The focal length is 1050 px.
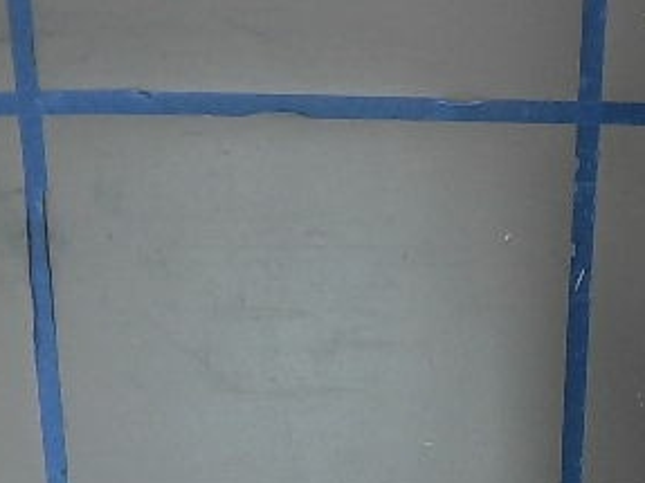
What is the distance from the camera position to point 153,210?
18.74 inches

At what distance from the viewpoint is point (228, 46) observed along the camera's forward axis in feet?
1.505

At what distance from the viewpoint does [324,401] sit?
18.87 inches

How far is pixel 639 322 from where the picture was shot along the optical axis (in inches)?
17.73

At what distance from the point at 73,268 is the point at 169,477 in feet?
0.344

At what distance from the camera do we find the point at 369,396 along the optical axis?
1.561 ft

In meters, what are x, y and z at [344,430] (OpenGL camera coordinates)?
(0.010, -0.086, -0.480)

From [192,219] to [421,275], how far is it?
102 millimetres

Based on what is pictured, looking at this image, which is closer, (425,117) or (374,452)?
(425,117)

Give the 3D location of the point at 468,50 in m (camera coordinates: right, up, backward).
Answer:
(0.061, 0.080, -0.443)

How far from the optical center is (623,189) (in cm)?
44.2

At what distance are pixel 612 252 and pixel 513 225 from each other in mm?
45

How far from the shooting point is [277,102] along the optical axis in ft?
1.507

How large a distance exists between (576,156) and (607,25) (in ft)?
0.181

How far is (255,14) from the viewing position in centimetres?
45.5

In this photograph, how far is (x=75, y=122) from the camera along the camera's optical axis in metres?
0.475

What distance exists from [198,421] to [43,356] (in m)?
0.075

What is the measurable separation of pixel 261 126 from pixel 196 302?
0.274 ft

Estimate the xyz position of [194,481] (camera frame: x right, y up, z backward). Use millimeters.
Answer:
(-59, -112, -496)

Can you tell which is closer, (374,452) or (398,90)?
(398,90)

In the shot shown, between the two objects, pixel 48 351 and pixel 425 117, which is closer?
pixel 425 117
